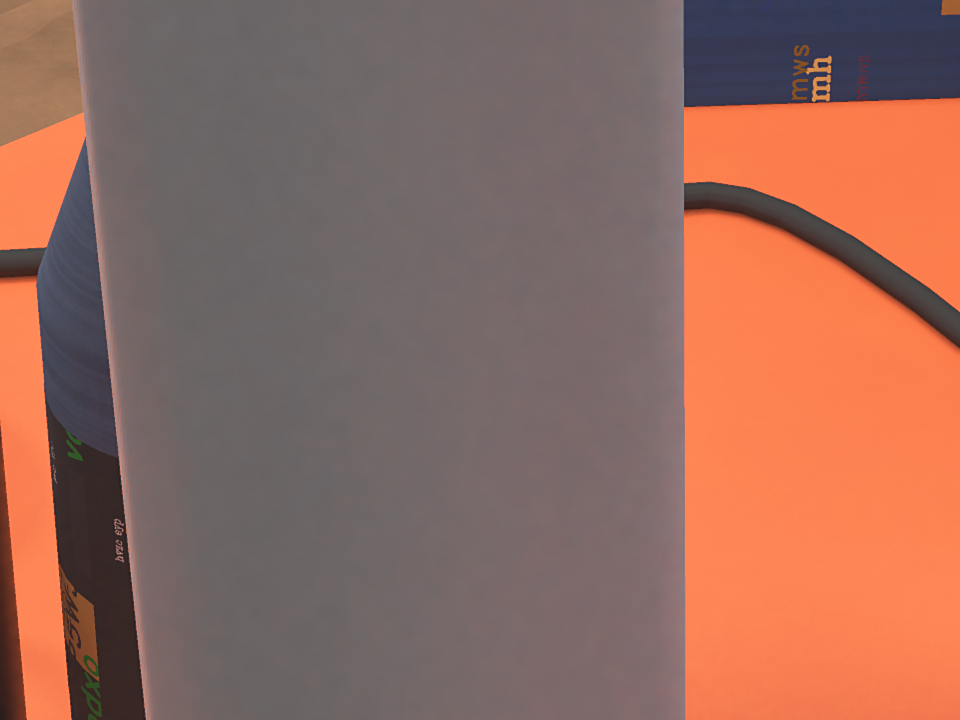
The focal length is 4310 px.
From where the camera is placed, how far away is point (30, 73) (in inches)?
105.32

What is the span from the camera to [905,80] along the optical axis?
1.12 meters

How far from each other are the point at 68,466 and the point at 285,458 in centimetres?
36.0

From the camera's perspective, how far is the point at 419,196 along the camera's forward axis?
1.450 feet

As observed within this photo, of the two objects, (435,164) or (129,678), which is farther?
(129,678)

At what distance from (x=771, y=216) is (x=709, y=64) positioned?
0.197ft

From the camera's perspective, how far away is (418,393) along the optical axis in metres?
0.46

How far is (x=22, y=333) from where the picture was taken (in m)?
1.04

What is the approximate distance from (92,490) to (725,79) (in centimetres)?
34.6

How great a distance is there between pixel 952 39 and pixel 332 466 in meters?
0.67

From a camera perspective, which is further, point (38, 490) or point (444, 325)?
point (38, 490)

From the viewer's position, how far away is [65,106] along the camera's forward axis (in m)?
2.64

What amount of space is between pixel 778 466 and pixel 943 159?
14.0 centimetres

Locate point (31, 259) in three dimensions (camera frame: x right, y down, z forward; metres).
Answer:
(-0.110, -0.025, 1.059)

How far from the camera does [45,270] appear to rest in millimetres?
809

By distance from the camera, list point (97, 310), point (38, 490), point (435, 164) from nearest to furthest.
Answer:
point (435, 164) < point (97, 310) < point (38, 490)

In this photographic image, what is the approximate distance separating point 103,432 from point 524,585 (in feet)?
1.11

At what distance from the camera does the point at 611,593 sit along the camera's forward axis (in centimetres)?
48.8

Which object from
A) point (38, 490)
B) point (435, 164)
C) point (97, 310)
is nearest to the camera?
point (435, 164)

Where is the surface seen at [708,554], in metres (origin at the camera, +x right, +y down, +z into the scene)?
(0.051, 0.044, 0.970)

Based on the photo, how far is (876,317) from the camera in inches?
41.17

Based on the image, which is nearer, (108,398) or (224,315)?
(224,315)

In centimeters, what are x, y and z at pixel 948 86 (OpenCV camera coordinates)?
(12.2, -7.1, 112.4)
